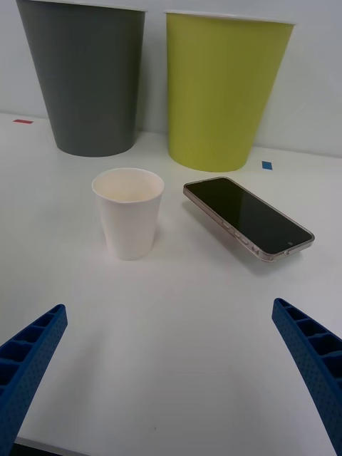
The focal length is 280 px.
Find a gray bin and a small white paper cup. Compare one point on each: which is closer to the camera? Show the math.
Gray bin: at (88, 73), depth ≈ 43.4 cm
Small white paper cup: at (128, 208), depth ≈ 25.7 cm
Comparison: 25.7 < 43.4
Closer to the camera: small white paper cup
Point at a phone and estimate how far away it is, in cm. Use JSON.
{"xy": [265, 231], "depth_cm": 31.0}
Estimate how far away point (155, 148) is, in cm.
58.5
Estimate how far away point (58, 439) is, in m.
0.175
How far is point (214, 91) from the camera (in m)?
0.424
